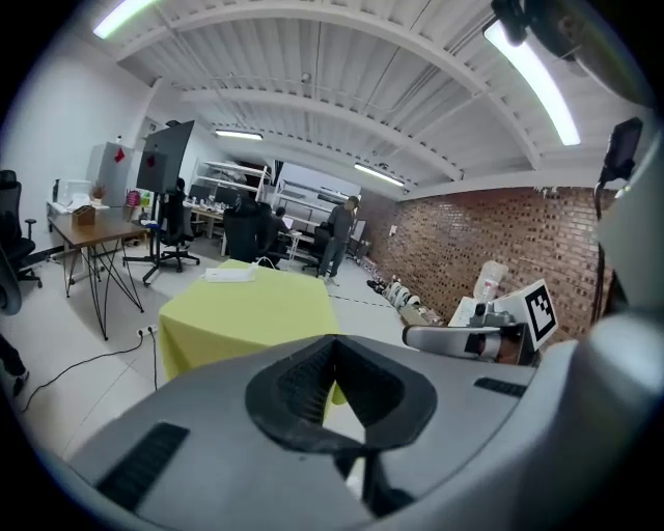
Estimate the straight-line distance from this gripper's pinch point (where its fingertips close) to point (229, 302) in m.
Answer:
0.551

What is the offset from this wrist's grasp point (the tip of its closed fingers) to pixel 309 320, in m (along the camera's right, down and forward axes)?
(-0.094, 0.169, 0.460)

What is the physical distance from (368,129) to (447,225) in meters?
2.120

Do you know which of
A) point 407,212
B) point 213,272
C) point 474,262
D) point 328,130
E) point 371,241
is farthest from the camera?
point 371,241

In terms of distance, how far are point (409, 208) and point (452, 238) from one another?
1.809m

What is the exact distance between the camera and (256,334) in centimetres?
41.6

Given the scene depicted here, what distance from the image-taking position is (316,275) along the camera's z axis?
3169 mm

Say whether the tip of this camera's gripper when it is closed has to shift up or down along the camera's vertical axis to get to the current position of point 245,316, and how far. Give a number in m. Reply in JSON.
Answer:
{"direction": "down", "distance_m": 0.128}

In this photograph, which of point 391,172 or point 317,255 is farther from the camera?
point 391,172

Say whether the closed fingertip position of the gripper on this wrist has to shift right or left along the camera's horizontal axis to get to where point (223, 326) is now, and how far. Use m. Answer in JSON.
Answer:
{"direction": "left", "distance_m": 0.329}

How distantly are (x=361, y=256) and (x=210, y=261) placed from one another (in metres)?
4.563

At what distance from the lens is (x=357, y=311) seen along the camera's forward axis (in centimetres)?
231.4

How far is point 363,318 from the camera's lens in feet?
7.098

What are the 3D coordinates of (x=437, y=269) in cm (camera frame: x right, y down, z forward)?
(185.4, 12.1, 247.4)

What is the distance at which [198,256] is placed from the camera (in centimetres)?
221.3

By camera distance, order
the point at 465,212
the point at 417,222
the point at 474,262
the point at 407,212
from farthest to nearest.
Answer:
the point at 407,212
the point at 417,222
the point at 465,212
the point at 474,262

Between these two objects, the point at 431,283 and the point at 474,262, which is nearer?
the point at 474,262

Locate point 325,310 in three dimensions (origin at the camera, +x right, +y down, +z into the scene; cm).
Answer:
(-3.1, 21.3, 67.3)

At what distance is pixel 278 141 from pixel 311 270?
10.579 ft

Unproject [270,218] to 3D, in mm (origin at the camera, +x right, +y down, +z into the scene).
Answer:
(-904, -643, 2154)

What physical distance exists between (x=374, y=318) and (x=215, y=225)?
478.9 centimetres

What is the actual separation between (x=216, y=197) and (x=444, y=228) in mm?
4790

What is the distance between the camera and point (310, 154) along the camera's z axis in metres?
3.528

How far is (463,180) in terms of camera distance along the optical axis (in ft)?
7.185

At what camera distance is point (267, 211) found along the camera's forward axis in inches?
82.28

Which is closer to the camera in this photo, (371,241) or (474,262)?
(474,262)

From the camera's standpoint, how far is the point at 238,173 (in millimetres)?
4197
